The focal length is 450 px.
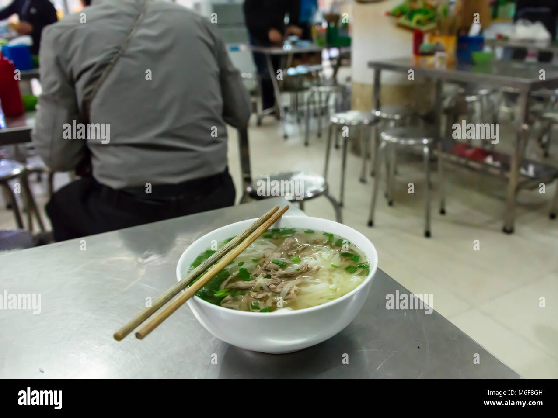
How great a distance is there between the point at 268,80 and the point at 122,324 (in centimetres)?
569

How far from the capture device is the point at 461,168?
3909 millimetres

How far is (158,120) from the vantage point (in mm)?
1728

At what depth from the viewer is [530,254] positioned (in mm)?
2685

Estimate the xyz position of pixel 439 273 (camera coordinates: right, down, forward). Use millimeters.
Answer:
(915, 367, 2540)

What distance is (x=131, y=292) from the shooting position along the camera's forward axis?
906 millimetres

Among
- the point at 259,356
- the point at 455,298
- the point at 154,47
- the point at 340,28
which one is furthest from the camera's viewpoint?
the point at 340,28

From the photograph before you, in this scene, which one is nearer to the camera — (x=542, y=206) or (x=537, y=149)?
(x=542, y=206)

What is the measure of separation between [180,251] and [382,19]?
3657 millimetres

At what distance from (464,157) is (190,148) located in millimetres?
2330

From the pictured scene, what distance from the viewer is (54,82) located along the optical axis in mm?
1726

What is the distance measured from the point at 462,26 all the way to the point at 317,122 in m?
2.59

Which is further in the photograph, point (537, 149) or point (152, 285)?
point (537, 149)

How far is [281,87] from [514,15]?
320cm

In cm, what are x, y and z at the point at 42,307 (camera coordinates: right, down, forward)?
(-47, 19, 88)

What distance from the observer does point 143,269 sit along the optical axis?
99 centimetres

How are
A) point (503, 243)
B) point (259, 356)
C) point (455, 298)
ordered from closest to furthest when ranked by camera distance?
1. point (259, 356)
2. point (455, 298)
3. point (503, 243)

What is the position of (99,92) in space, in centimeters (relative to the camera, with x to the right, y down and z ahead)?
(-67, -44, 167)

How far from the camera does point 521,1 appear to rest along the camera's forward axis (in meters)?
5.69

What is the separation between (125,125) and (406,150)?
331 centimetres

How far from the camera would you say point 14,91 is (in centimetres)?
221

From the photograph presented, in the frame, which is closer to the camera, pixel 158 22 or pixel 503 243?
pixel 158 22

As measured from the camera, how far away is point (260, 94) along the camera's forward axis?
6263 millimetres
